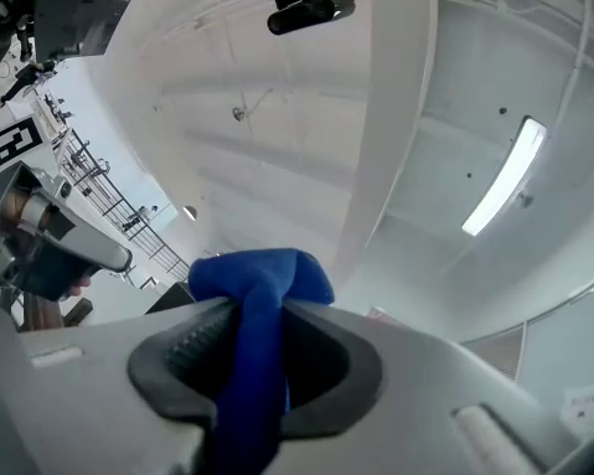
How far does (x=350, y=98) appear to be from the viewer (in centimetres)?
185.0

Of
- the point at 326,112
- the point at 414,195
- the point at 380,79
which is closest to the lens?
the point at 380,79

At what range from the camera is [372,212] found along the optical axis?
1.159 meters

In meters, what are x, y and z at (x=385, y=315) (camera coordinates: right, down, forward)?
(1.271, 1.132, 2.619)

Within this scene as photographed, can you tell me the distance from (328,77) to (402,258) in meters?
2.925

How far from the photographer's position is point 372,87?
61.6 cm

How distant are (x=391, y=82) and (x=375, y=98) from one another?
0.320 ft

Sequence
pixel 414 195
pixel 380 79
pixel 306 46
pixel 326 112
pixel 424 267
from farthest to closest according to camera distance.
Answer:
pixel 424 267 → pixel 414 195 → pixel 326 112 → pixel 306 46 → pixel 380 79

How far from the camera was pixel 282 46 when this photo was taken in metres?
1.589

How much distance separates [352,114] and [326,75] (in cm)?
57.6

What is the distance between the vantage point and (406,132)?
0.698m

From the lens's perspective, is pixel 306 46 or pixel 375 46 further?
pixel 306 46

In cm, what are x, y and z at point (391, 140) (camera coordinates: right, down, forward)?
(44.8, -42.1, 76.2)

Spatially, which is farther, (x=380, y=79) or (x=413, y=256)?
(x=413, y=256)

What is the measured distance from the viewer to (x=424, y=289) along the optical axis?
2.786 metres

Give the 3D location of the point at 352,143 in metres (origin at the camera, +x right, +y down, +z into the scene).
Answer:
(0.781, -1.220, 2.294)

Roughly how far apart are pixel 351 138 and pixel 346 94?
22.19 inches

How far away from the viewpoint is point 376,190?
1.018 meters

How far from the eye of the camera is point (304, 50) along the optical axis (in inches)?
61.46

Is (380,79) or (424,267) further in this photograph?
(424,267)

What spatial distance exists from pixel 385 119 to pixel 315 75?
5.867ft

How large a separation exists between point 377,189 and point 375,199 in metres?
0.073

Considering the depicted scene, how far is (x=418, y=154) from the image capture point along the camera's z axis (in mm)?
2102
